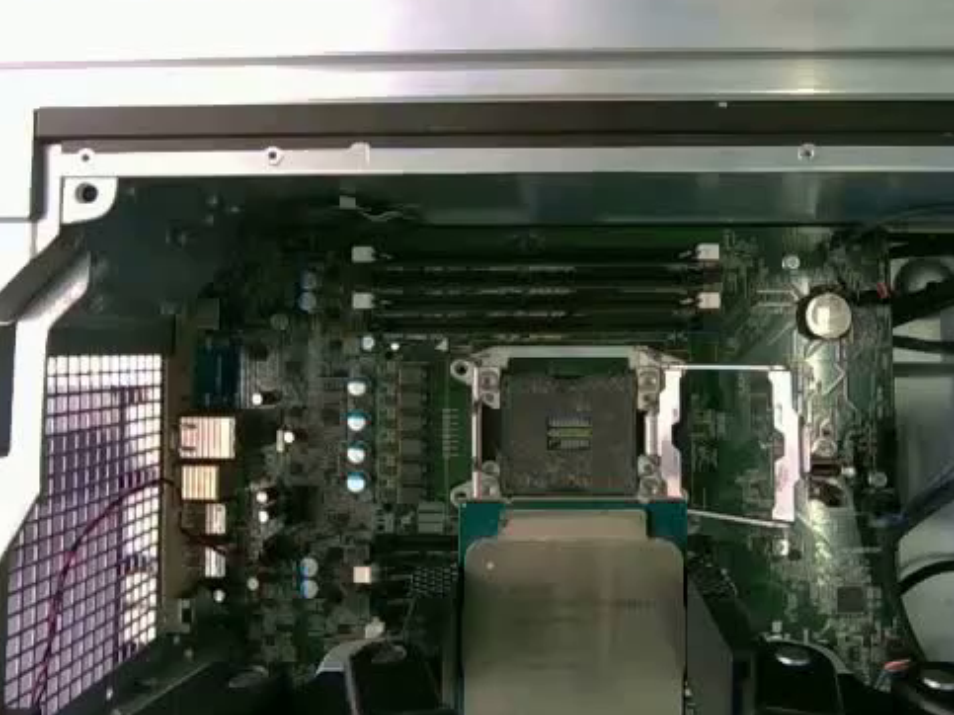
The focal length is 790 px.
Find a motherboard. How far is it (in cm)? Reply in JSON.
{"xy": [346, 336], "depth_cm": 34.8}
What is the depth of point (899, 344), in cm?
35.4
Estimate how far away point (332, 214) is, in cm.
32.6
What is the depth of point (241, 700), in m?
0.098
